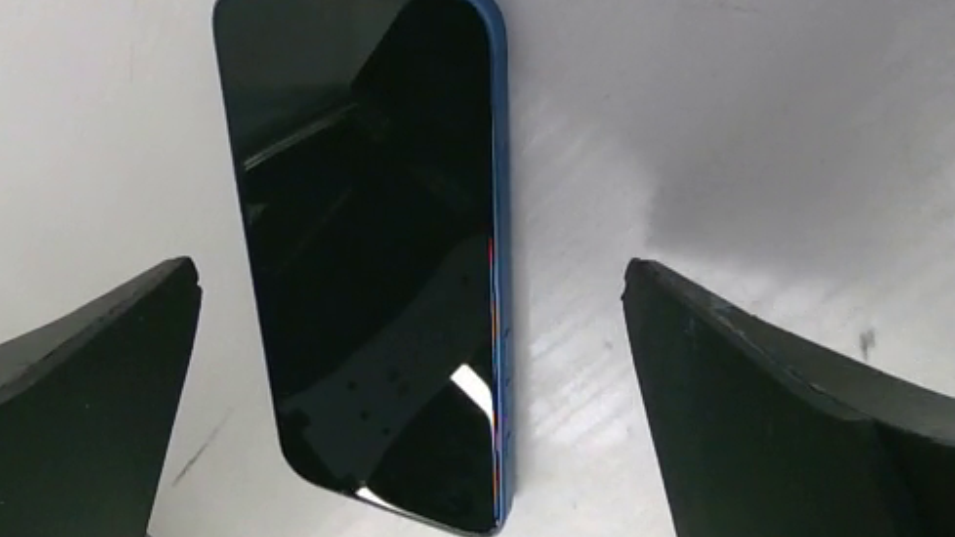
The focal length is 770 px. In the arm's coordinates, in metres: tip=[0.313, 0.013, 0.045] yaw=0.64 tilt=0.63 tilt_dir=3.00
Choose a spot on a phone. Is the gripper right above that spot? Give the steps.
Phone: pixel (364, 82)
Where the gripper would land: (456, 227)
Offset right in the image ≈ -0.023 m
Offset up in the image ≈ 0.030 m
Image right, in the arm's axes = (cos(yaw), sin(yaw)) = (cos(0.64), sin(0.64)) = (0.802, 0.597)
Image up, in the arm's axes = (-sin(yaw), cos(yaw)) = (-0.597, 0.802)
Move = offset right × image right + offset up × image up = -0.023 × (0.802, 0.597) + 0.030 × (-0.597, 0.802) = (-0.036, 0.010) m
Target = tip + move = (0.313, 0.013) + (-0.036, 0.010) = (0.277, 0.023) m
Length of the move = √((-0.036)² + 0.010²) = 0.037 m
Lined up (within 0.02 m)? 0.037 ≥ 0.02, so no
